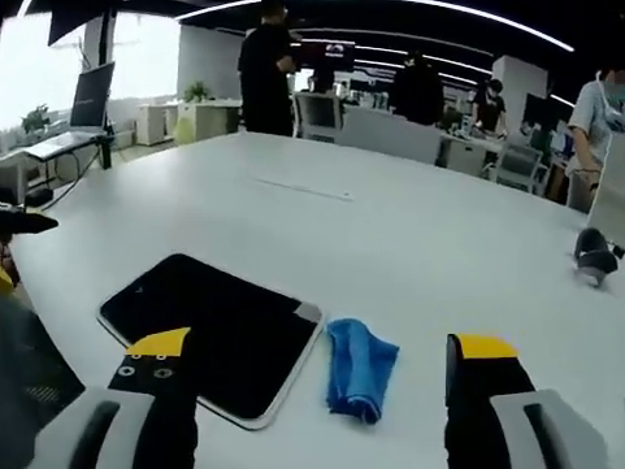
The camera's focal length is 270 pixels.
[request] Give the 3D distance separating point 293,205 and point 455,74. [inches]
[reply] 249.2 in.
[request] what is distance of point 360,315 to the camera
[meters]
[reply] 0.308 m.
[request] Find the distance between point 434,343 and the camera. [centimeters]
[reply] 27.0 cm.
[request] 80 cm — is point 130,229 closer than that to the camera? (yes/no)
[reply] Yes.
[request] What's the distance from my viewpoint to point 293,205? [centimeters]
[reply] 55.8 cm.
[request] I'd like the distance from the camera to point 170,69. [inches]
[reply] 160.0 in.
